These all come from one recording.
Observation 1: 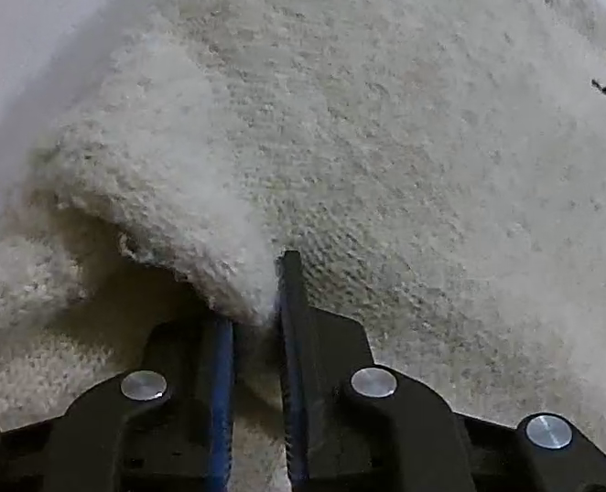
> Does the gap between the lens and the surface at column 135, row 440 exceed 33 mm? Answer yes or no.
yes
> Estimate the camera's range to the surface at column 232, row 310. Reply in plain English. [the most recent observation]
In camera coordinates, the surface at column 232, row 310 has a depth of 100 mm.
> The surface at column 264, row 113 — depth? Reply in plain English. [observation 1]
The distance between the lens and the surface at column 264, row 113 is 118 mm.
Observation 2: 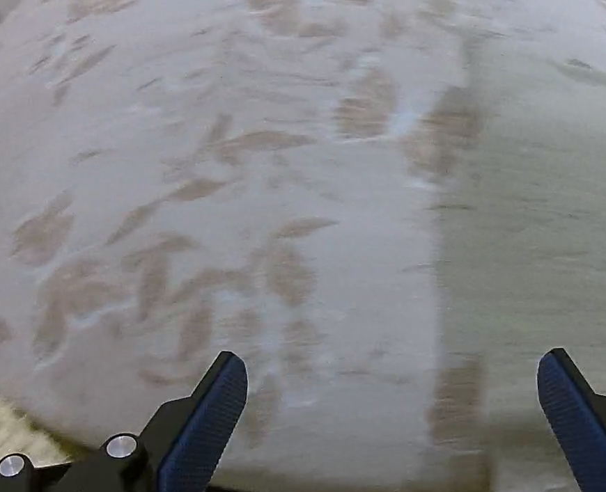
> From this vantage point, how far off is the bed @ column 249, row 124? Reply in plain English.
The range from the camera to the bed @ column 249, row 124 is 285 mm.
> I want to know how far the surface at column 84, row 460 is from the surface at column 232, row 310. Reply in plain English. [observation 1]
A straight line from the surface at column 84, row 460 to the surface at column 232, row 310 would be 41 mm long.
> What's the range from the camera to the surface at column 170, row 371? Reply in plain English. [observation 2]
Measured from the camera, the surface at column 170, row 371 is 226 mm away.
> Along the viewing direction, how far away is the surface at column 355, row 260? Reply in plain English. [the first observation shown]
The distance from the camera to the surface at column 355, row 260 is 125 mm.
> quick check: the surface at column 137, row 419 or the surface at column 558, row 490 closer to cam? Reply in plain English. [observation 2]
Of the two, the surface at column 137, row 419 and the surface at column 558, row 490, the one nearest the camera is the surface at column 558, row 490.
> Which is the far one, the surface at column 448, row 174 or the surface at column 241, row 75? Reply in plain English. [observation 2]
Between the surface at column 448, row 174 and the surface at column 241, row 75, the one lying at greater depth is the surface at column 241, row 75.
